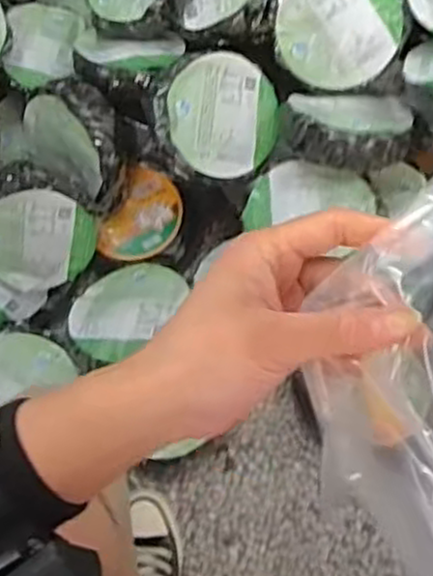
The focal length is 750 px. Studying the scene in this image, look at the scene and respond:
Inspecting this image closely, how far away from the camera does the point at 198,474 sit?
94.2 cm

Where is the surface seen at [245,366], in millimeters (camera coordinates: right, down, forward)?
(12, 32, 323)

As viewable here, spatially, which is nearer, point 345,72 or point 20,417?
point 20,417

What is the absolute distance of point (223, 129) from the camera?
0.91 metres

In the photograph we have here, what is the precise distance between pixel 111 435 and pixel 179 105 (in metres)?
0.62

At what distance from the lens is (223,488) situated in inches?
36.94

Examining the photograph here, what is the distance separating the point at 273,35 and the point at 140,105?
0.19 meters

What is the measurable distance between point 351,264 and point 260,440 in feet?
2.12

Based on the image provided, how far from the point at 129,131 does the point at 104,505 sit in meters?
0.55

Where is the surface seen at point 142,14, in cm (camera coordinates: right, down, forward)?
(-9.5, -35.5, 93.9)

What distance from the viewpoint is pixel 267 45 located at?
0.94 metres

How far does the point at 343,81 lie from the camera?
0.92 meters

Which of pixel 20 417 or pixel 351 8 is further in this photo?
pixel 351 8

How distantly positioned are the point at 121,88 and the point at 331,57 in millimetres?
266

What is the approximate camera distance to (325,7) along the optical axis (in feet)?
2.92

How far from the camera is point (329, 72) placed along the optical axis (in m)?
0.92

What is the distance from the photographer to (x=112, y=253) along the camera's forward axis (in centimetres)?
101.4

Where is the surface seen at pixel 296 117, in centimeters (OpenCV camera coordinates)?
(9.6, -20.4, 88.9)

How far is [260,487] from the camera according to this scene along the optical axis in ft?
3.08

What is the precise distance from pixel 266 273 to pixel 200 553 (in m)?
0.65

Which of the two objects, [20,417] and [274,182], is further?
[274,182]
